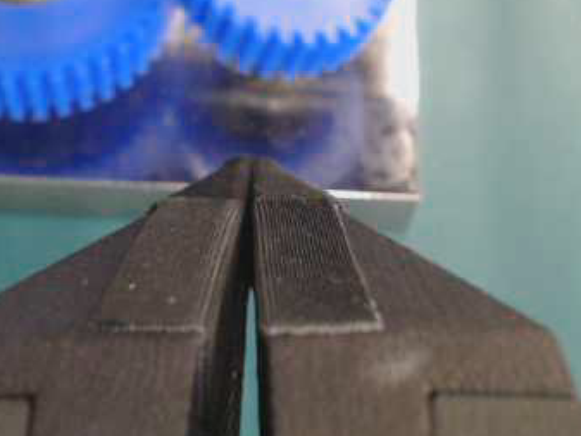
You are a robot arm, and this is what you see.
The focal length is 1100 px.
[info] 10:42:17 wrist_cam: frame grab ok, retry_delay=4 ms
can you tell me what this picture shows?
a dark two-fingered gripper points toward a shiny metal plate with blue toothed gears on it, over a teal-green surface.
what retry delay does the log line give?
the retry delay is 4 ms.
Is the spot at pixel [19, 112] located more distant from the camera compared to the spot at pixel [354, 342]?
Yes
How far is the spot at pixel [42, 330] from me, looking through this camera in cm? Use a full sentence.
The range from the camera to the spot at pixel [42, 330] is 11 centimetres.
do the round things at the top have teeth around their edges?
yes, they do
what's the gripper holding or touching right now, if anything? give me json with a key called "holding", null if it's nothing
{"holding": null}
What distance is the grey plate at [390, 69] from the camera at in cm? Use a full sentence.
The camera is separated from the grey plate at [390, 69] by 32 centimetres.
